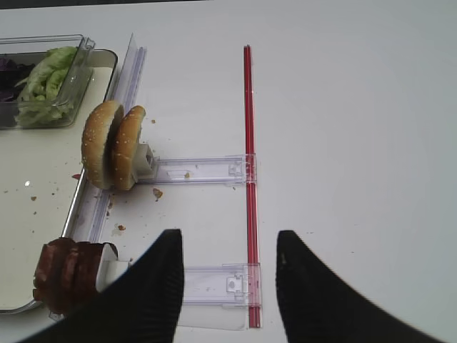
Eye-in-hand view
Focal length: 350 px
In the photo, the thin red strip at pixel (248, 156) is found to the right of the gripper.
Counting only the direction the gripper points, the thin red strip at pixel (248, 156) is ahead of the jaw tips by 26.1 centimeters.
